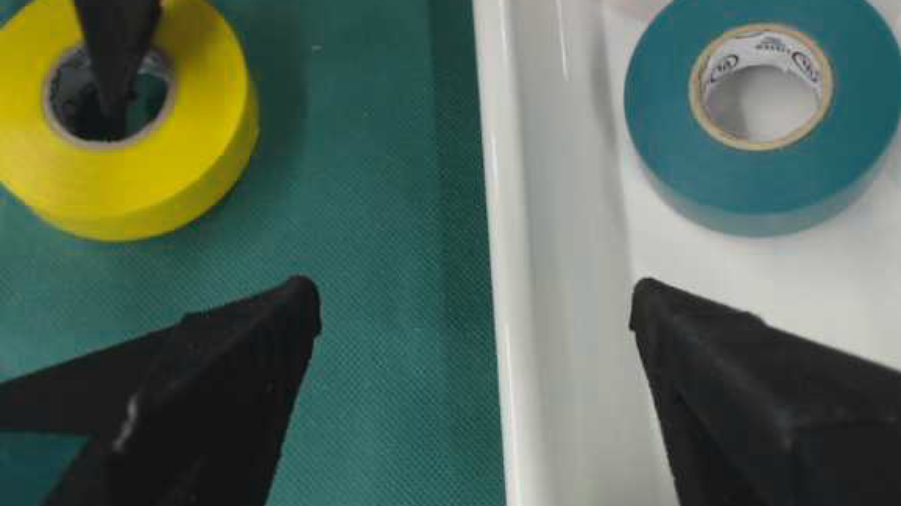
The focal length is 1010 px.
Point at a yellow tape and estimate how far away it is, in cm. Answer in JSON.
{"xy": [136, 189], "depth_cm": 26.8}
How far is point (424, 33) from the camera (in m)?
0.308
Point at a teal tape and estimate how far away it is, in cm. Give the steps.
Position in the image: (739, 192)
Edge pixels: (643, 161), (891, 37)
Span in pixels = √((891 − 643)² + (161 − 37)²) = 277 px
True span ≈ 7.6 cm
Depth = focal length × true span ÷ span in pixels = 1010 × 7.6 ÷ 277 = 27.7 cm
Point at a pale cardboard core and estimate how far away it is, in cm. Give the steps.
Position in the image: (777, 45)
Edge pixels: (689, 87), (833, 87)
Span in pixels = 833 − 689 = 144 px
True span ≈ 3.8 cm
Depth = focal length × true span ÷ span in pixels = 1010 × 3.8 ÷ 144 = 26.7 cm
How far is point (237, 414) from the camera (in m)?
0.124
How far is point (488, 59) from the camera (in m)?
0.257
